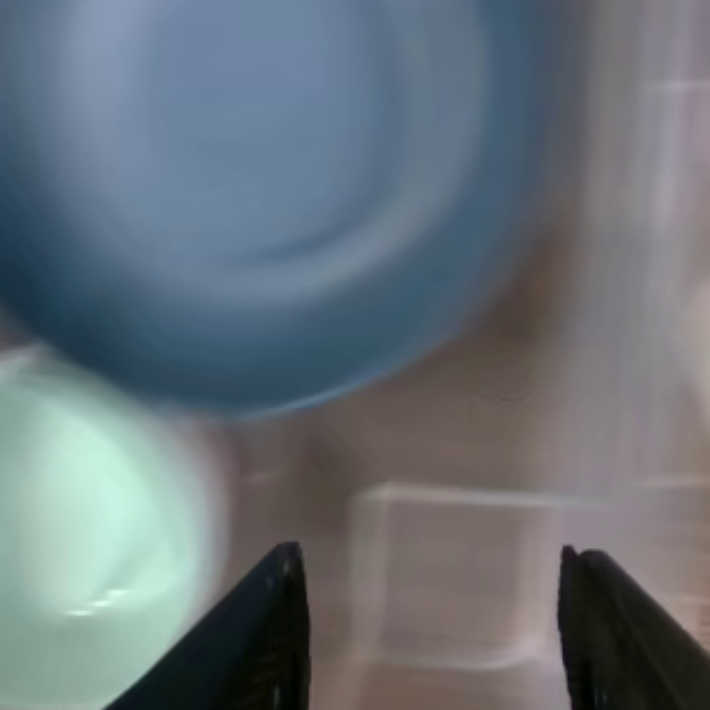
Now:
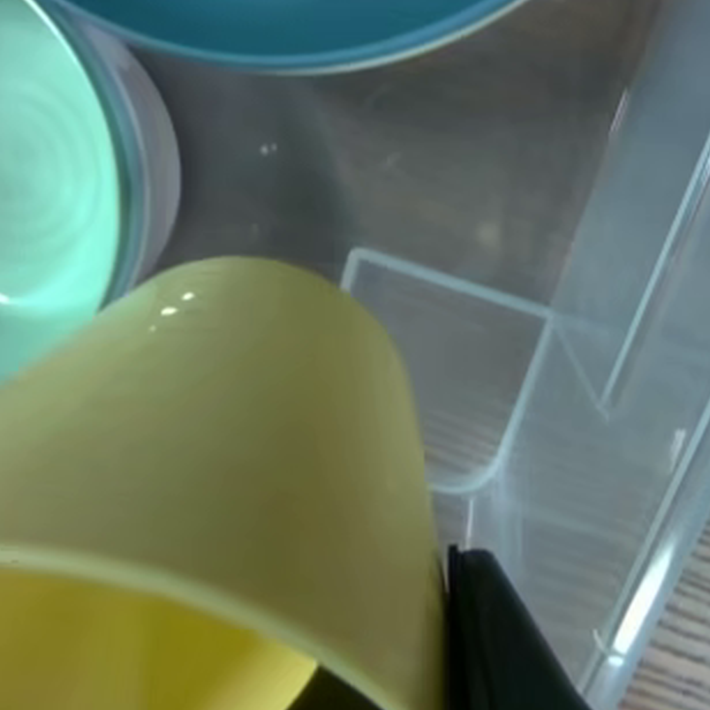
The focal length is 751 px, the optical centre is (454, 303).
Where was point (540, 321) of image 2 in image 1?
[536, 510]
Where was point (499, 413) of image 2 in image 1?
[523, 591]
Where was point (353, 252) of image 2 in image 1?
[370, 492]
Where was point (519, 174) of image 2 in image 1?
[485, 401]
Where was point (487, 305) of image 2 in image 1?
[489, 507]
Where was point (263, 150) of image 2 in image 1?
[281, 434]
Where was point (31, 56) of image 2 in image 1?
[86, 414]
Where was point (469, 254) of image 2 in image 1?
[463, 472]
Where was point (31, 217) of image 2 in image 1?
[109, 536]
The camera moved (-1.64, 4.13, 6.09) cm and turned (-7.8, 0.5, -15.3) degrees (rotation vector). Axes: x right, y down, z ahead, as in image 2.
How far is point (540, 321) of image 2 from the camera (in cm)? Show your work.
In image 1: (536, 510)
Lens distortion: small
With the camera's turn undone = (536, 510) rotated by (7.8, -0.5, 15.3) degrees = (485, 417)
Parallax in y = 417 - 321 = 96 px
Pixels from centre = 417 - 303 = 114 px
Depth = (focal length * move down - pixels from centre * move ahead) / parallax = (751 * 4.13 - 114 * 6.09) / 96 = (3101.63 - 694.26) / 96 = 2407.37 / 96 = 25.1 cm
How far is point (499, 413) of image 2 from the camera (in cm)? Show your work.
In image 1: (523, 591)
Lens distortion: small
With the camera's turn undone = (523, 591) rotated by (7.8, -0.5, 15.3) degrees = (452, 487)
Parallax in y = 487 - 413 = 74 px
Pixels from centre = 487 - 303 = 184 px
Depth = (focal length * move down - pixels from centre * move ahead) / parallax = (751 * 4.13 - 184 * 6.09) / 74 = (3101.63 - 1120.56) / 74 = 1981.07 / 74 = 26.8 cm
